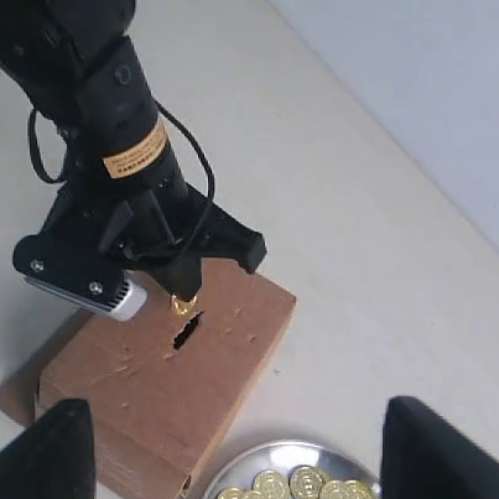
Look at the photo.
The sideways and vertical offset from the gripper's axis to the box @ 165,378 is 4.9 centimetres to the left and 17.2 centimetres down.
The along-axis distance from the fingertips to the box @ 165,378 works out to 31.7 centimetres.
